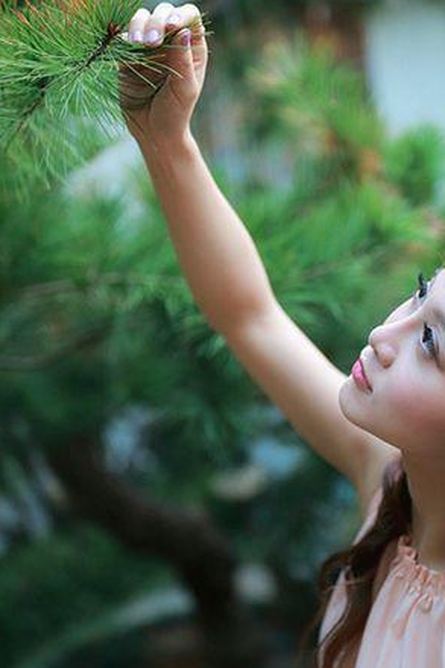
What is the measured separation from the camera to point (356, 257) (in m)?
1.32

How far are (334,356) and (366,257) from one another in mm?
278

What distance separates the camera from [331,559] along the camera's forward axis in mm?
1082

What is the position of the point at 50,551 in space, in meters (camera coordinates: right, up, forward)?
(-0.64, -0.81, 3.90)

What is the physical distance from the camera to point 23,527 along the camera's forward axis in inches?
160

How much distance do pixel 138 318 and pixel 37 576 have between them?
2554 millimetres

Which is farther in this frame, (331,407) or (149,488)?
(149,488)

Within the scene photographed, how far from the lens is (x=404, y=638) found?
914 mm

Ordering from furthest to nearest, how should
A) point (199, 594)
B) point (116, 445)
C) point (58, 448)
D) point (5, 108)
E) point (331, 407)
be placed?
point (116, 445) → point (199, 594) → point (58, 448) → point (331, 407) → point (5, 108)

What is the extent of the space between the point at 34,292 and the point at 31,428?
68 cm

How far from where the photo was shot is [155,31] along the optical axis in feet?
2.64

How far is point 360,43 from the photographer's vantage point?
166 inches

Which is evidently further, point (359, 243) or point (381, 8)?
point (381, 8)

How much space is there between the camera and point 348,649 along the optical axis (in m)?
1.02

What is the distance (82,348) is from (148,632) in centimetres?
175

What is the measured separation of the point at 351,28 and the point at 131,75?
3545 millimetres

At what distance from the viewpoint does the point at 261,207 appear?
52.9 inches

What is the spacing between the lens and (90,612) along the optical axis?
3.69 metres

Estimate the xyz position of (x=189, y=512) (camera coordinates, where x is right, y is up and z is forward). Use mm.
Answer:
(-85, -465, 2690)

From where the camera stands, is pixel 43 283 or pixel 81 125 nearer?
pixel 81 125

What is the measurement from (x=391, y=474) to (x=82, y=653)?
7.09 ft

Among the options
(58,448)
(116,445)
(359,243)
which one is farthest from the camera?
(116,445)

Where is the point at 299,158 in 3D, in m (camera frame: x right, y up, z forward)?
(0.13, 0.29, 1.63)
